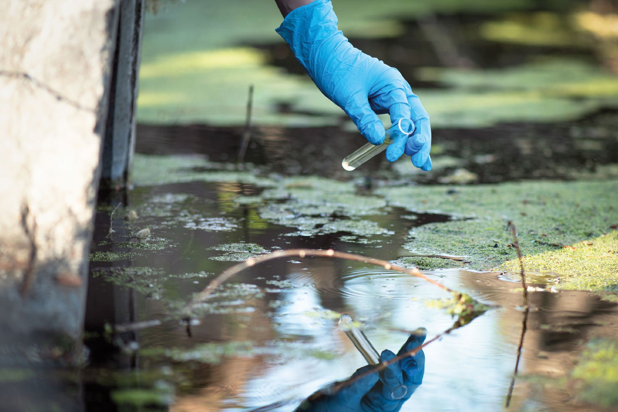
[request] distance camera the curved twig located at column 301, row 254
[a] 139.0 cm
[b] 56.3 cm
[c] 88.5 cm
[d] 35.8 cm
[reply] a
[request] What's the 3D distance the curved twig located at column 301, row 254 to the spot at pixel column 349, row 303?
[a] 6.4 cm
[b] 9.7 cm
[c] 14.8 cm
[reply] b
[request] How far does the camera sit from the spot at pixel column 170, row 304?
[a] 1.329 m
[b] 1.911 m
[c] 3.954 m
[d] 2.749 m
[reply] a
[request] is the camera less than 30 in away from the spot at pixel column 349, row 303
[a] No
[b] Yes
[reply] a
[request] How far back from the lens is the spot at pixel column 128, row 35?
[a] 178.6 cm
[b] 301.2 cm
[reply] a
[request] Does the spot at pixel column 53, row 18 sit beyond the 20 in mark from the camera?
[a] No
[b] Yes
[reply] b
